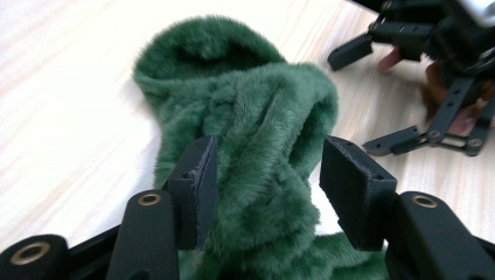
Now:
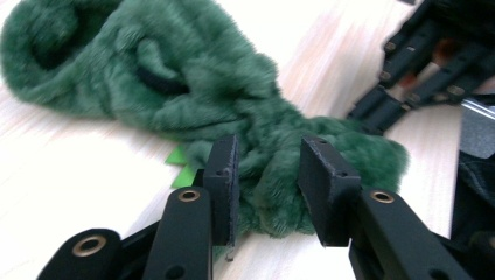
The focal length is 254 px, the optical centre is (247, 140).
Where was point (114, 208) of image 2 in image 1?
out of view
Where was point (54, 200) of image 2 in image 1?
out of view
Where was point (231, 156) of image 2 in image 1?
on the gripper
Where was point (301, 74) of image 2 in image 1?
hidden
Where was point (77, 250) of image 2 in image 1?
on the gripper
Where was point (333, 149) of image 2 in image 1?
on the gripper
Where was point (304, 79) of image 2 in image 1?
hidden
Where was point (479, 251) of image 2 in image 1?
on the gripper
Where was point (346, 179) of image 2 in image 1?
on the gripper
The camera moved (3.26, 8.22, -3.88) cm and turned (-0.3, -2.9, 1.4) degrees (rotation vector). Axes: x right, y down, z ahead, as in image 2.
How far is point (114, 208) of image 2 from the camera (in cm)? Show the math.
In image 1: out of view, so can't triangulate
Depth ~ 16.7 cm
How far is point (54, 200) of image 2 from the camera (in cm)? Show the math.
In image 1: out of view, so can't triangulate
Depth ~ 16.5 cm
